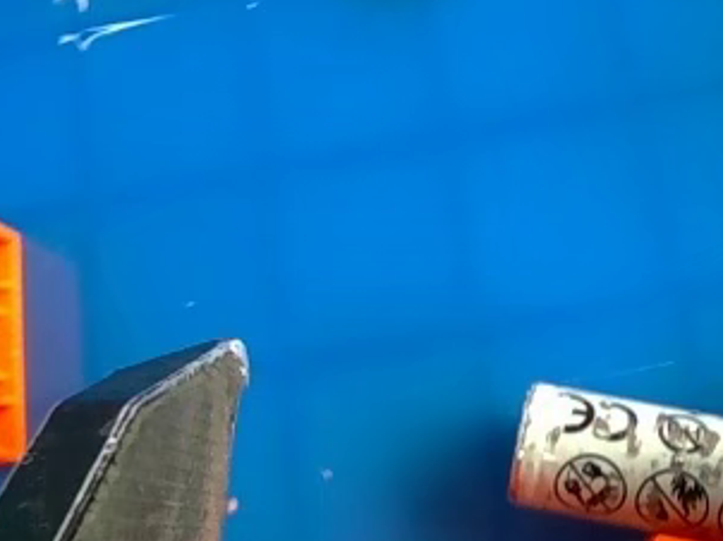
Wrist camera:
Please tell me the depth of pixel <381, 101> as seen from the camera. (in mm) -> 126 millimetres.
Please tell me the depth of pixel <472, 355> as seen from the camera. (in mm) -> 113 millimetres.
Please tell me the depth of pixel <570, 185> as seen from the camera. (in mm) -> 117 millimetres.
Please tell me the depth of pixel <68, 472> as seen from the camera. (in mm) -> 70 millimetres.
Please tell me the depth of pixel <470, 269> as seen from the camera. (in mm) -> 116 millimetres.
